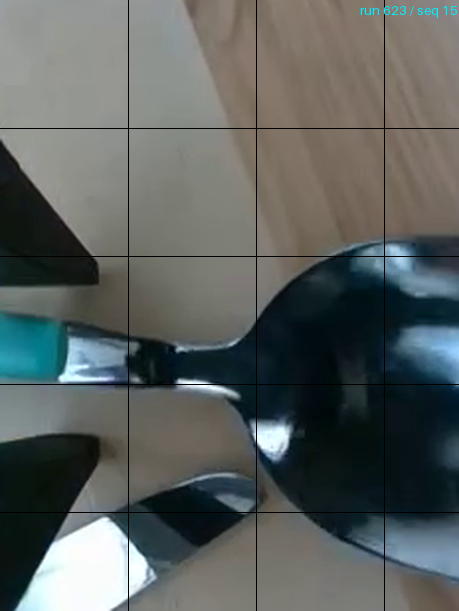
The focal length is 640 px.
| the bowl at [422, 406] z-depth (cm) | 8.0 |
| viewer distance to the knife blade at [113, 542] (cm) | 10.1 |
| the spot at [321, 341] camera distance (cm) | 8.6 |
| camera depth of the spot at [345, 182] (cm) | 9.1 |
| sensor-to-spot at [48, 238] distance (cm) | 8.3 |
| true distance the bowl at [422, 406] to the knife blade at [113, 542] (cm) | 5.4 |
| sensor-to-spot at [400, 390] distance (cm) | 8.2 |
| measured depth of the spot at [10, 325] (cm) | 10.1 |
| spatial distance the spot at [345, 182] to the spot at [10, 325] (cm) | 5.6 |
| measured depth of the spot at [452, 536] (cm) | 7.8 |
